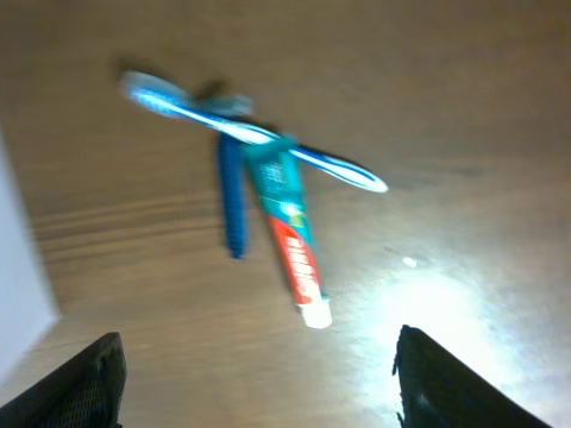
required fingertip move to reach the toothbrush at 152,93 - 6.3 centimetres to the left, 3.7 centimetres up, 19.1 centimetres forward
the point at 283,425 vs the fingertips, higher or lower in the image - lower
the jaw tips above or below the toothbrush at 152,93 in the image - below
